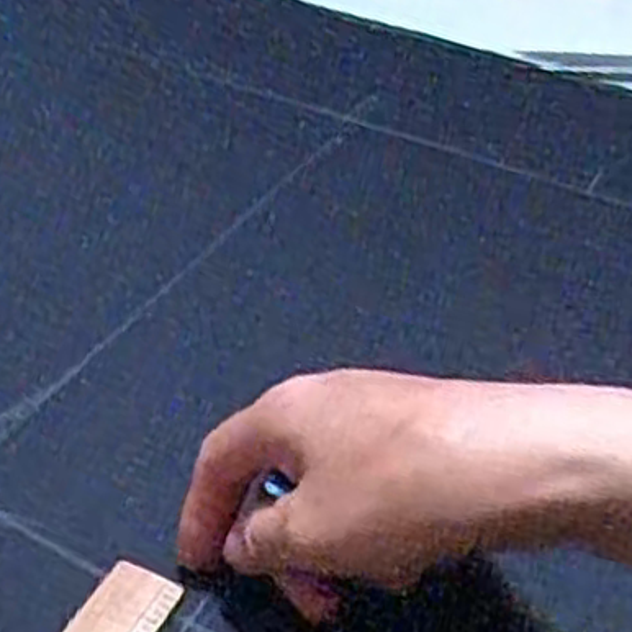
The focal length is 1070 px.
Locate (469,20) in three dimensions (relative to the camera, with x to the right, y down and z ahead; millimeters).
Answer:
(114, -220, 777)

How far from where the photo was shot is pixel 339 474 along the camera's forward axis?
0.296 metres

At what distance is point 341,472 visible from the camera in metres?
0.296

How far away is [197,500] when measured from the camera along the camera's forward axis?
0.372m

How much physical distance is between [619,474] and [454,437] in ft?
0.142

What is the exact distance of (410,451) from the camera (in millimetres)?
282

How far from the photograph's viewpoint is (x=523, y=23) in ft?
2.461

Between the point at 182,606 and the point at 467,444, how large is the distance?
0.146m

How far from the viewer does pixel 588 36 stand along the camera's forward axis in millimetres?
727

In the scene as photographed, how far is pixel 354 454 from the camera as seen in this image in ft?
0.968

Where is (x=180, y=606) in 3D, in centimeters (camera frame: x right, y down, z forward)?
(-4.6, 10.0, 37.7)

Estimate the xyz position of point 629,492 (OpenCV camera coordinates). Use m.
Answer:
(0.077, 0.043, 0.264)

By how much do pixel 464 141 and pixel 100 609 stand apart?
313mm

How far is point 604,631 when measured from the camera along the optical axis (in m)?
0.346

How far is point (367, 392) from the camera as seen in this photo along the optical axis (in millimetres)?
311
